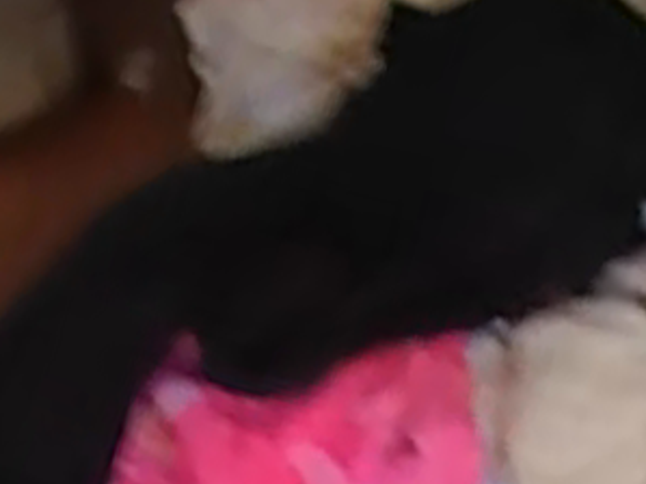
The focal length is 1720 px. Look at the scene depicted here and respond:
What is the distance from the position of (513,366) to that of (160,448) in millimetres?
216

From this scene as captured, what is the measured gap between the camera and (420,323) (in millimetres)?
1074

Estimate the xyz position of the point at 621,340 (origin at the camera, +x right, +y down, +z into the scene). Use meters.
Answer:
(0.175, 0.058, 1.015)

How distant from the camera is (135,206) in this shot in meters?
1.15

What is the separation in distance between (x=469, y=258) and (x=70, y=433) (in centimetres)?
27.5

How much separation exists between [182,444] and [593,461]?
23.2cm

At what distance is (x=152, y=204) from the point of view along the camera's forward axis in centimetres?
115.0

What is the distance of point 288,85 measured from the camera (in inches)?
45.67

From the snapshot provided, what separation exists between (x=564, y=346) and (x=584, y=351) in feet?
0.04

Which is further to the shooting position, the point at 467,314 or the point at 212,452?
the point at 467,314

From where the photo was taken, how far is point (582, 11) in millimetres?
1016

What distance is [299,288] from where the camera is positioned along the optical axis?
1083 mm

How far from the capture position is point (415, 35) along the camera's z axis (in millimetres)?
1063

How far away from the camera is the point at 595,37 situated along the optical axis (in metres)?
1.01

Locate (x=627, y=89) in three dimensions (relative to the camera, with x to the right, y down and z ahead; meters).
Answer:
(0.179, -0.089, 1.020)

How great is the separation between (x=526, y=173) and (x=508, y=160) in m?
0.01

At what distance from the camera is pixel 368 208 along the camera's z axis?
1095 millimetres

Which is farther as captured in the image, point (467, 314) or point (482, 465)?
point (467, 314)

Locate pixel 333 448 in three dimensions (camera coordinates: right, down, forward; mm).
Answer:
(6, 115, 954)

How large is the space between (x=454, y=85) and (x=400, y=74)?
52 mm
